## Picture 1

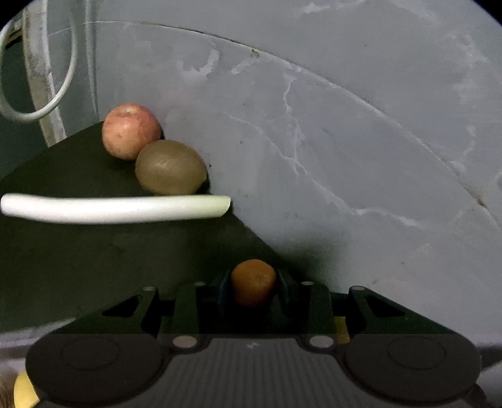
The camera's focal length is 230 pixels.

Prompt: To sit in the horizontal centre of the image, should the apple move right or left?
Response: right

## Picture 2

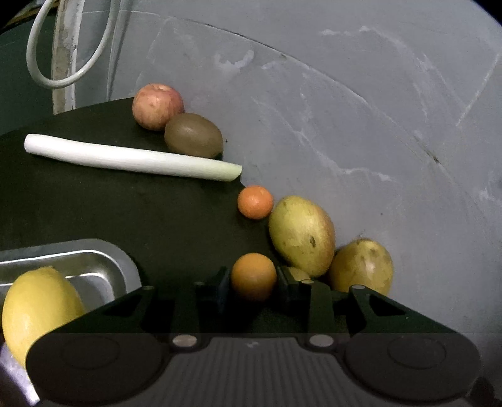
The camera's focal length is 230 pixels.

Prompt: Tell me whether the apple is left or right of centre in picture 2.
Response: left

